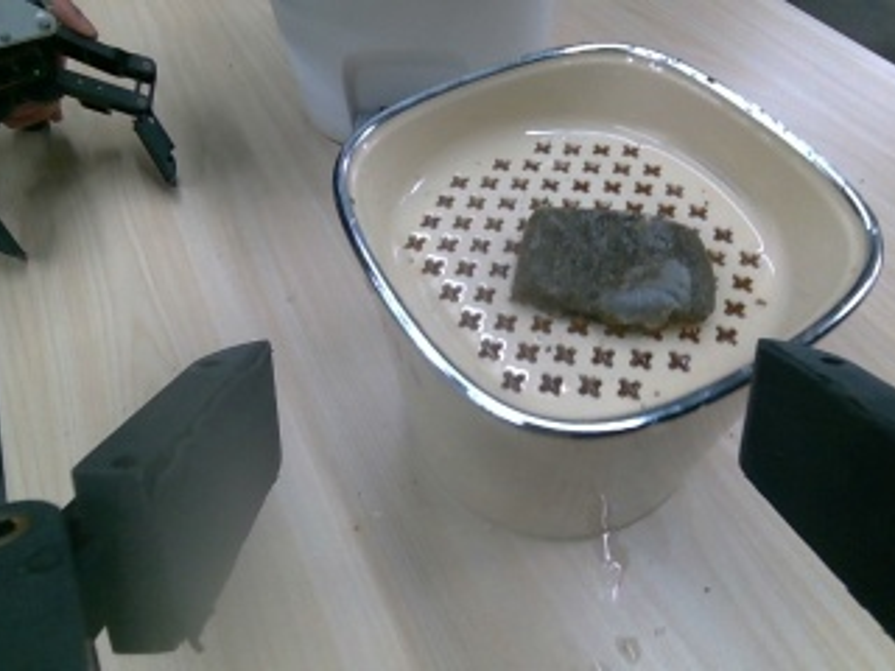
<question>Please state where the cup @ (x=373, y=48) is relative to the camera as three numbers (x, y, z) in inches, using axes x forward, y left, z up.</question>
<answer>(12.9, 1.8, 6.2)</answer>
